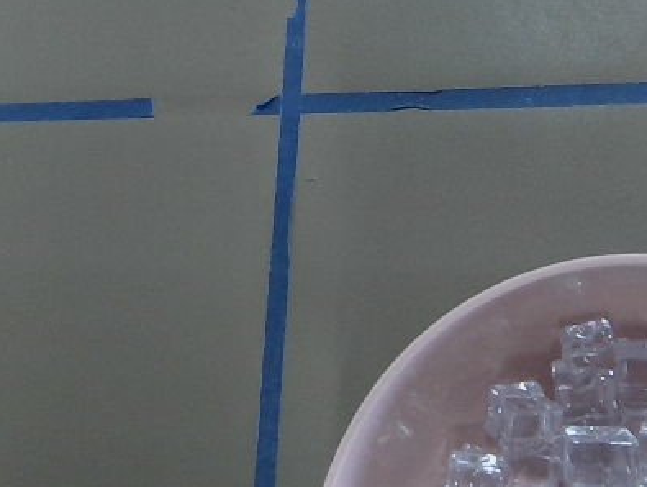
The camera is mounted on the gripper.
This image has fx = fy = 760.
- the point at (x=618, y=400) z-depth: 278 mm
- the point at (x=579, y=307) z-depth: 259 mm
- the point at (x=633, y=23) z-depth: 335 mm
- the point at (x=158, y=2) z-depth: 401 mm
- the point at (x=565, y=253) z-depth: 327 mm
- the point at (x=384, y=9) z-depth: 368 mm
